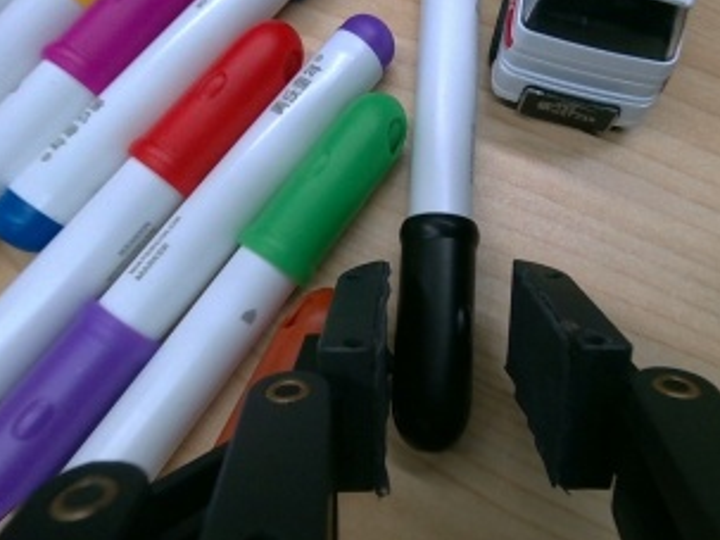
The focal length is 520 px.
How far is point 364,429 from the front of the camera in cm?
7.1

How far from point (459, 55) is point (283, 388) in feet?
0.30

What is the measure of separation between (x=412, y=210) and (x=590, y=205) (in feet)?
0.18

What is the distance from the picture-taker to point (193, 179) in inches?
4.64

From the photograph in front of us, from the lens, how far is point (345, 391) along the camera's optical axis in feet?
0.23

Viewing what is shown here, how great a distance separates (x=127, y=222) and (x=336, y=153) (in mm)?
47

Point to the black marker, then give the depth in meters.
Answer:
(438, 220), 0.091 meters

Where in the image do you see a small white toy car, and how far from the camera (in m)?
(597, 41), 0.104 m

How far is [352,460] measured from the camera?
7.2 centimetres

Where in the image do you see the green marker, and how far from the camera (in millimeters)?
(295, 220), 110 millimeters

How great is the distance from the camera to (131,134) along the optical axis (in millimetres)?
120

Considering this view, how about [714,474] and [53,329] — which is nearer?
[714,474]

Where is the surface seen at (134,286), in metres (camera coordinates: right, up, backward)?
(-0.045, -0.003, -0.107)

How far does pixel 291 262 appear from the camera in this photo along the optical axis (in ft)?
0.36

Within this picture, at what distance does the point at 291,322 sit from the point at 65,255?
4.9cm

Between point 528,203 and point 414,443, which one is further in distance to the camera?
point 528,203

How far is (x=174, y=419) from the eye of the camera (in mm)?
105

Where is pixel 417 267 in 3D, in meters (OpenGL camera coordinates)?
(0.010, 0.000, -0.090)

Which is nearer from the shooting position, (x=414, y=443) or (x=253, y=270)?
(x=414, y=443)

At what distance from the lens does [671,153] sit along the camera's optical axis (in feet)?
0.41
